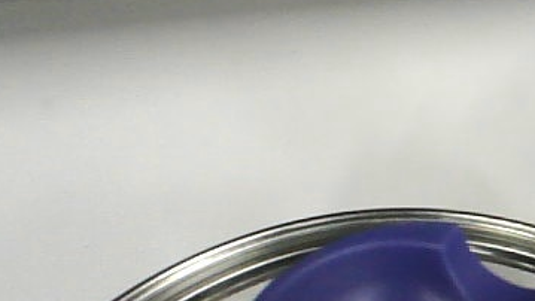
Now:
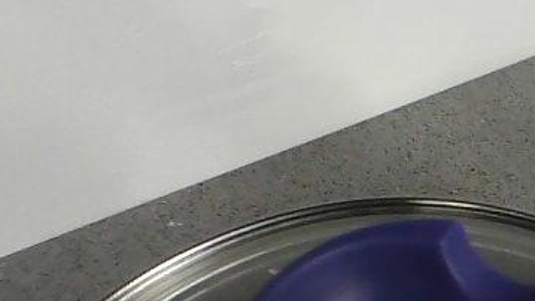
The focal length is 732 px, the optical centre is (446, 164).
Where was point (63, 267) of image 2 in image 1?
out of view
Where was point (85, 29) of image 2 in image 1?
hidden
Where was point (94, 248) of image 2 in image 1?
out of view
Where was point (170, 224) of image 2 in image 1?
out of view
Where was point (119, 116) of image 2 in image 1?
out of view
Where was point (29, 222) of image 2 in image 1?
out of view
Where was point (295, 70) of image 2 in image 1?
out of view
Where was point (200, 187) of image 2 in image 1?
out of view
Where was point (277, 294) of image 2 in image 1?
on the gripper
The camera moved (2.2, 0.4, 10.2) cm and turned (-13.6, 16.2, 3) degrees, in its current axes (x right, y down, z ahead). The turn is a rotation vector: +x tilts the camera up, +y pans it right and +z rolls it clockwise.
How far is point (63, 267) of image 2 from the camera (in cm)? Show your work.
Match in image 1: out of view, so can't triangulate
Depth by eye ≈ 35.2 cm
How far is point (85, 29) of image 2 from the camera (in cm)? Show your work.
Match in image 1: hidden, so can't triangulate
Depth by eye ≈ 32.0 cm
